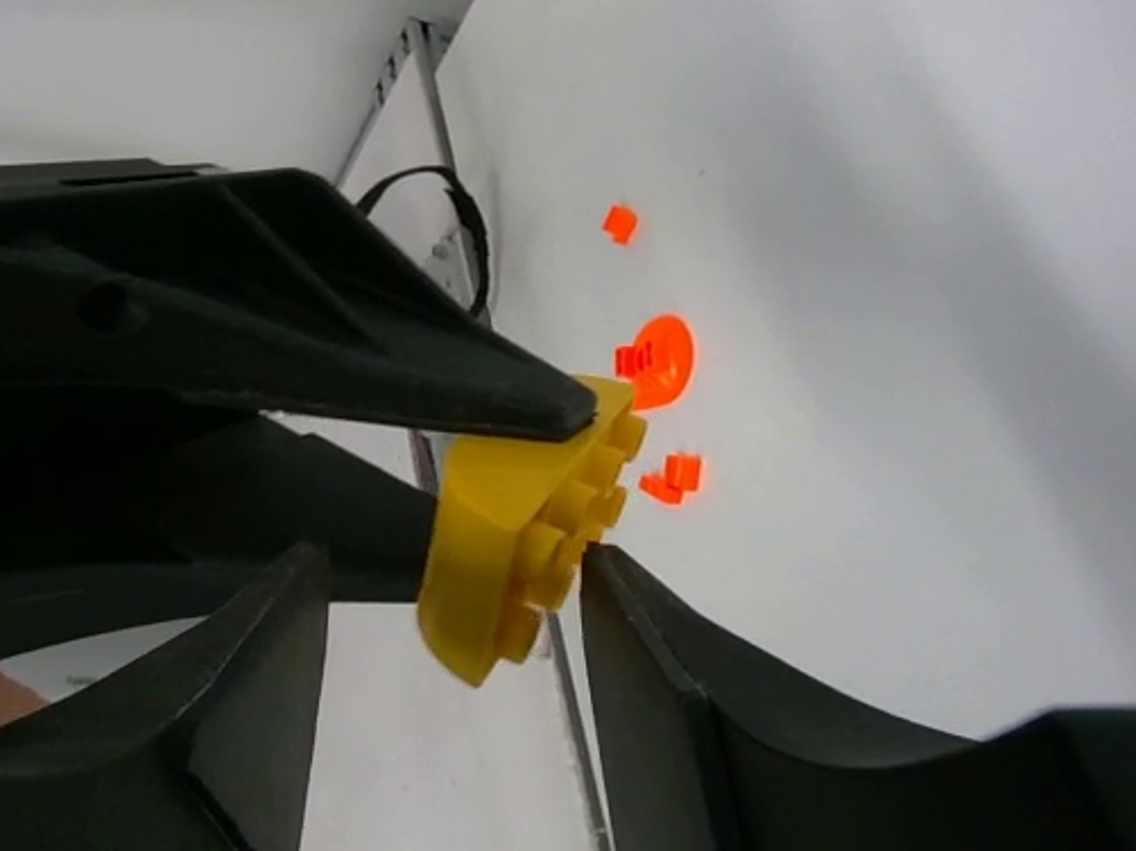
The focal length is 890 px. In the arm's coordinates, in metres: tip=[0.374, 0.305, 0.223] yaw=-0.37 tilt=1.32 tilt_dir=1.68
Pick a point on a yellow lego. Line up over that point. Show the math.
Yellow lego: pixel (523, 503)
Going straight down, the gripper lands at: (454, 558)
Offset right in the picture ≈ 0.018 m
Offset up in the picture ≈ 0.008 m
Picture right, in the arm's axes = (cos(yaw), sin(yaw)) = (cos(-0.37), sin(-0.37)) = (0.932, -0.362)
Picture up, in the arm's axes = (-sin(yaw), cos(yaw)) = (0.362, 0.932)
Move = offset right · picture right + offset up · picture up = 0.018 · (0.932, -0.362) + 0.008 · (0.362, 0.932) = (0.020, 0.001) m
Target = tip + move = (0.374, 0.305) + (0.020, 0.001) = (0.394, 0.306) m
Distance to move = √(0.020² + 0.001²) = 0.02002 m
Lined up before the move (within 0.02 m)? 0.02002 ≥ 0.02, so no
